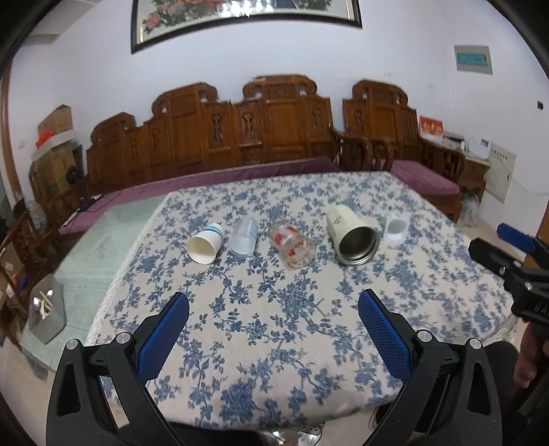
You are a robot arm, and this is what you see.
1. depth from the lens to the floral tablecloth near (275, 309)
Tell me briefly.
It's roughly 337 millimeters from the lens.
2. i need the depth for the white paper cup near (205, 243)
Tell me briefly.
Roughly 420 millimeters from the viewpoint.
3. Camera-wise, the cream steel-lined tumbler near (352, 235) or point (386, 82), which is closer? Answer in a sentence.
The cream steel-lined tumbler near (352, 235) is closer to the camera.
